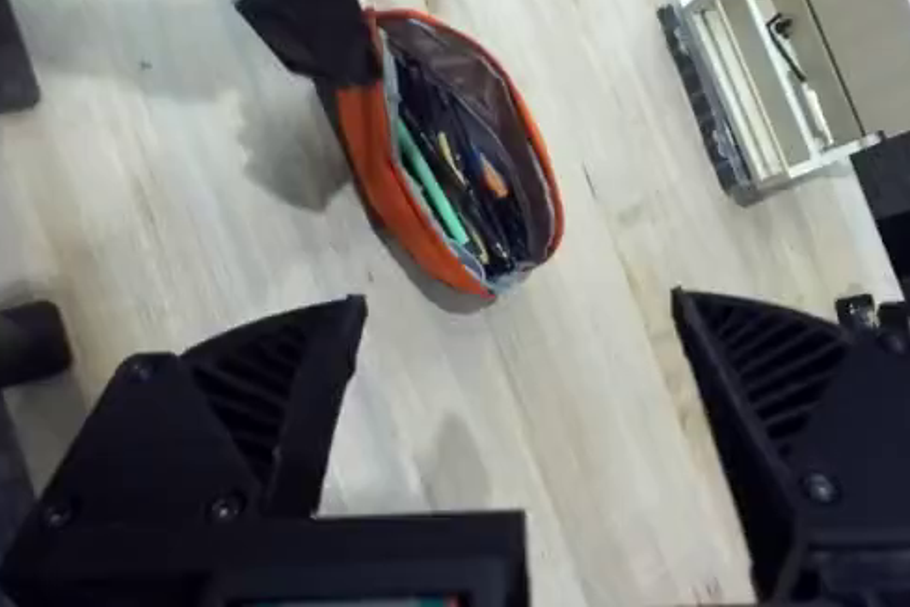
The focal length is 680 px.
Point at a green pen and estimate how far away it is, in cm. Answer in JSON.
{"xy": [438, 198], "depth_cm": 50.8}
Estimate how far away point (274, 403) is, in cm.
13.8
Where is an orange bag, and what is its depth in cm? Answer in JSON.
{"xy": [495, 175], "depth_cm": 53.1}
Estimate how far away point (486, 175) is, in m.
0.53
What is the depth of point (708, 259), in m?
0.64
